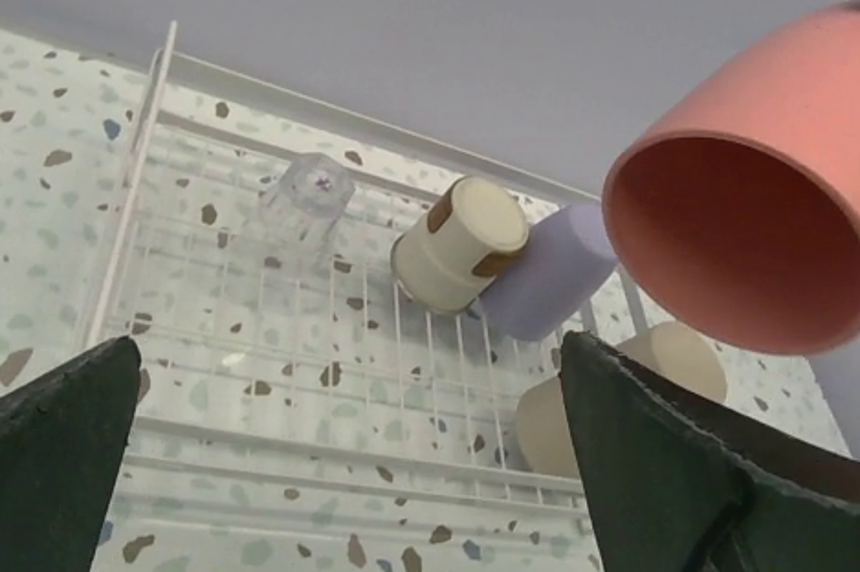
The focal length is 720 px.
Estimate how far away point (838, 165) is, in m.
0.17
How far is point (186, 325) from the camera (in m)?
0.49
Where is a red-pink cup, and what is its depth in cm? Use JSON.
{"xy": [765, 208], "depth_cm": 23.9}
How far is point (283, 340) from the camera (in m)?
0.52
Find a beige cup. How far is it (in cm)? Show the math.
Position in the image: (472, 235)
Opposite edges: (411, 295), (509, 197)
Span in pixels = √((509 - 411)² + (295 - 197)²) = 139 px
Actual span ≈ 10.3 cm
Distance = focal length × actual span / span in pixels = 720 × 10.3 / 139 = 53.4 cm
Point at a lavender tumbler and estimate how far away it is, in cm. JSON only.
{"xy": [569, 257], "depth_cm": 51.2}
